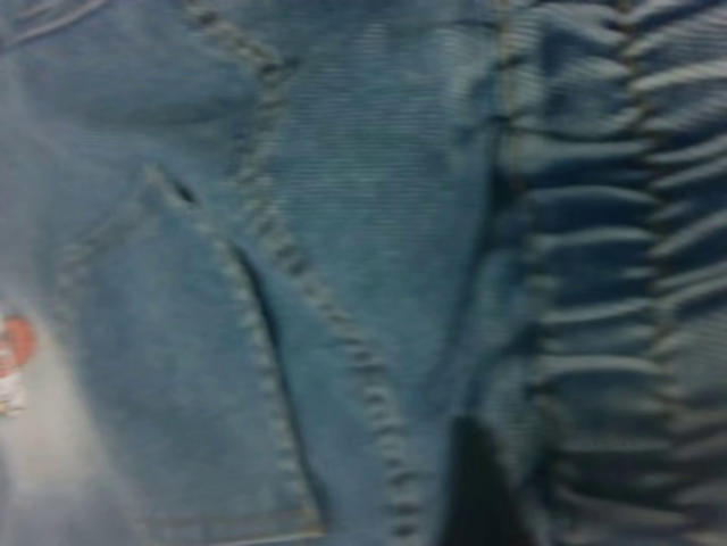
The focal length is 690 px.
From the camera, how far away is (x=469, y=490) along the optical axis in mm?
99

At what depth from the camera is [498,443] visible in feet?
0.545

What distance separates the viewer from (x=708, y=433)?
12.4 cm

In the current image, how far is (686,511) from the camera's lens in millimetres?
133

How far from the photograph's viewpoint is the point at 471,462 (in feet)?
0.351

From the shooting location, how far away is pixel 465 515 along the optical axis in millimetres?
93
